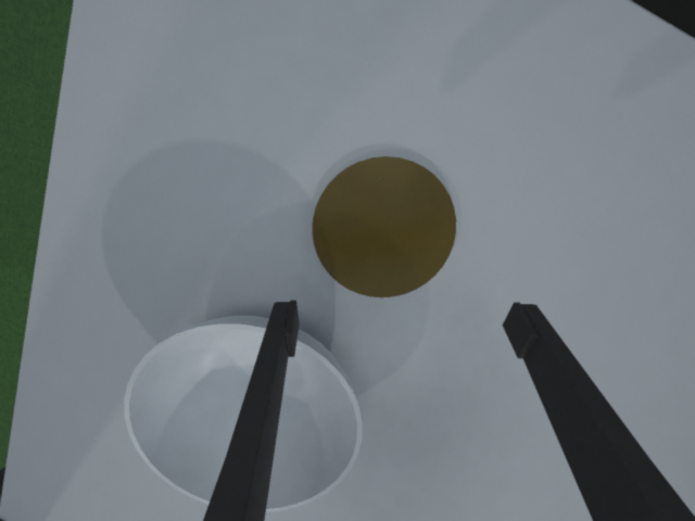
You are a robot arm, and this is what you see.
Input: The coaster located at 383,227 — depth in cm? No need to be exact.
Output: 20 cm
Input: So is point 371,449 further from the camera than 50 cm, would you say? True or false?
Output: False
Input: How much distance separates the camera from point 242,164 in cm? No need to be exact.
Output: 19 cm
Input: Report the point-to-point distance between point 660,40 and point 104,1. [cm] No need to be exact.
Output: 29 cm
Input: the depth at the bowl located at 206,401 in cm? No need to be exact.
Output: 23 cm
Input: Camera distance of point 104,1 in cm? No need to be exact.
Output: 17 cm
